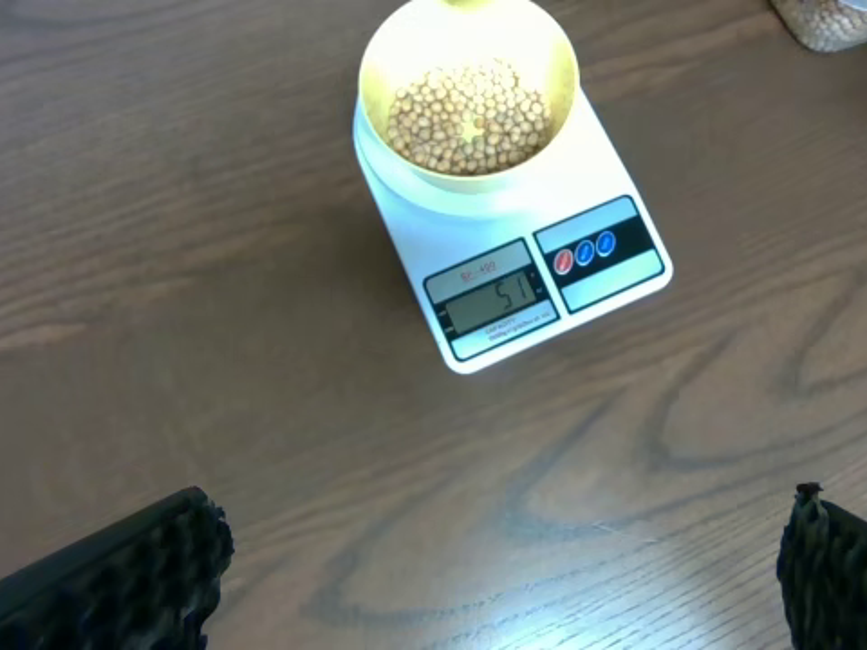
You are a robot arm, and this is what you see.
In the approach direction, what's the distance between the fingertips and the white scale at (x=531, y=255) (centimetres)? No need to be exact. Answer in JSON.
Answer:
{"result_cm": 27}
aligned with the white scale at (x=531, y=255) within 3 centimetres? Answer in JSON.
Answer:
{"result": false}
